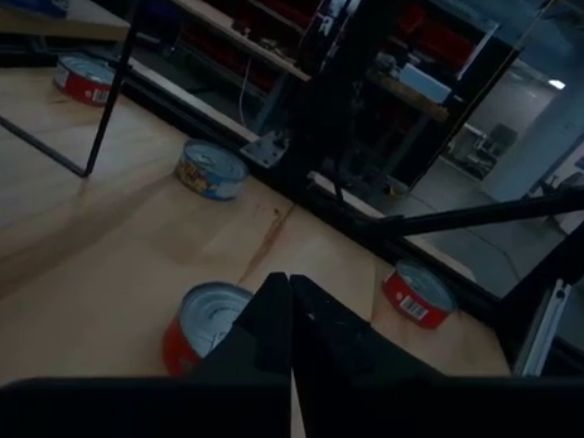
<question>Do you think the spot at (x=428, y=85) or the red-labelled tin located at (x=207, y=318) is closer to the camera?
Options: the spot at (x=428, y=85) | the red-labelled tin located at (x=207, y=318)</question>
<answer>the red-labelled tin located at (x=207, y=318)</answer>
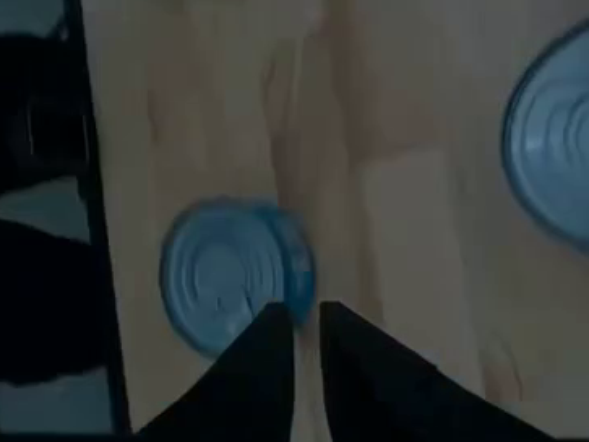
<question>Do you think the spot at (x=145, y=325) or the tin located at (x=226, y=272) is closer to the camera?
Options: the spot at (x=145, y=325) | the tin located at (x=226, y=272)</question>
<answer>the tin located at (x=226, y=272)</answer>
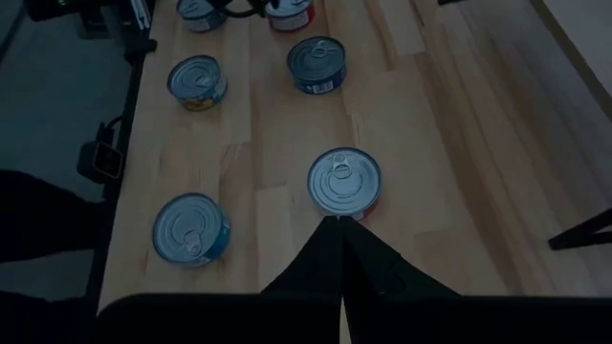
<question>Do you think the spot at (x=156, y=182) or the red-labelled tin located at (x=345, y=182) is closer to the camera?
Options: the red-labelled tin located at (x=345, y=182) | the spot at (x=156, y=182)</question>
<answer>the red-labelled tin located at (x=345, y=182)</answer>
